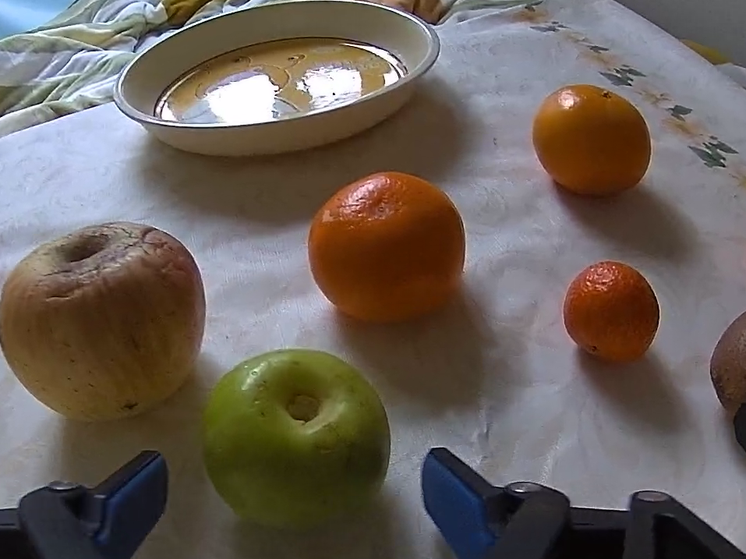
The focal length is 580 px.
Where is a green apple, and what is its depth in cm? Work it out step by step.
Position in the image: (296, 436)
Endpoints: (202, 438), (390, 438)
Size in pixels = 390 - 202 = 188 px
True size ~ 4.6 cm
Depth = focal length * true size / size in pixels = 580 * 4.6 / 188 = 14.2 cm
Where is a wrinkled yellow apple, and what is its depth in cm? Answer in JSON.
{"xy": [101, 320], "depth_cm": 15.7}
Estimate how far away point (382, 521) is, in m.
0.16
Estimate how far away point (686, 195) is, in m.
0.24
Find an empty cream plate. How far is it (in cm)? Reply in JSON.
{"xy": [281, 74], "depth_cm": 35.0}
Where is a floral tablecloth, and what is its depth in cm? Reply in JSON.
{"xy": [491, 409], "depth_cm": 18.0}
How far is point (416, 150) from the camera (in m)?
0.28
